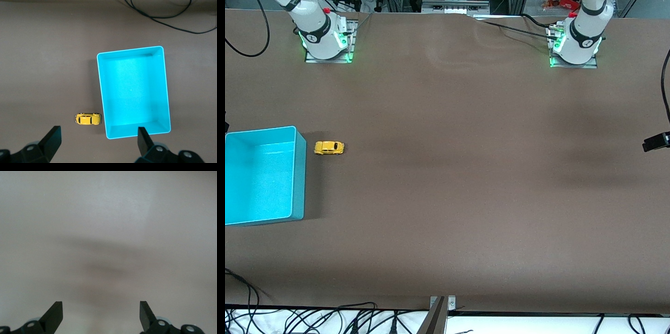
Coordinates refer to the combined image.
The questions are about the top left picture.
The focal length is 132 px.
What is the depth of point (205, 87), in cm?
56.6
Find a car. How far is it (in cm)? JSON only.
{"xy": [88, 119], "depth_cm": 55.2}
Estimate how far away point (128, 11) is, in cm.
55.5
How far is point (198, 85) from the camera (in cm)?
56.6
